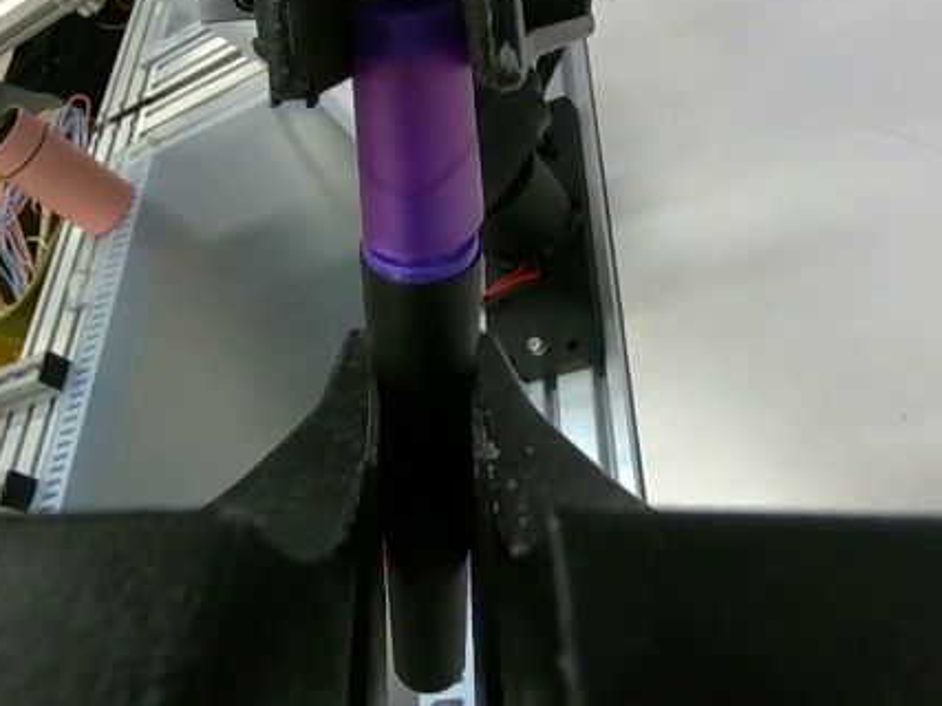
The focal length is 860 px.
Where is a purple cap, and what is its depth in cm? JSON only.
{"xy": [415, 115], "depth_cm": 9.1}
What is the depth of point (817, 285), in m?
0.433
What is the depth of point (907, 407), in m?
0.381
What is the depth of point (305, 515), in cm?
7.5
